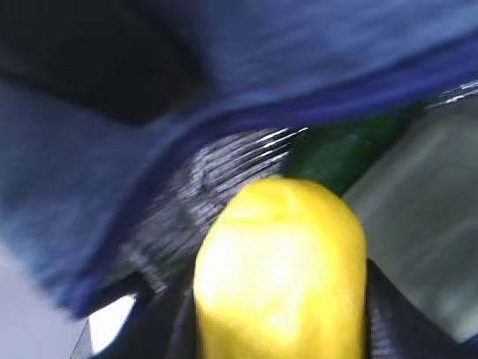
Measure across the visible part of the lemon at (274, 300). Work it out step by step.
True size ≈ 3.7 cm
Endpoints: (195, 300), (366, 300)
Size in pixels = 366 − 195 = 171 px
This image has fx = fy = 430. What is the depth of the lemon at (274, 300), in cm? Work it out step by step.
Depth = focal length × true size ÷ size in pixels = 430 × 3.7 ÷ 171 = 9.3 cm
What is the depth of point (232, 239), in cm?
9.2
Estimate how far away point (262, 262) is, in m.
0.09
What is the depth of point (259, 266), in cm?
8.9
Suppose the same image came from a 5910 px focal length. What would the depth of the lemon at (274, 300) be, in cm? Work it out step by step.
Depth = focal length × true size ÷ size in pixels = 5910 × 3.7 ÷ 171 = 127.9 cm
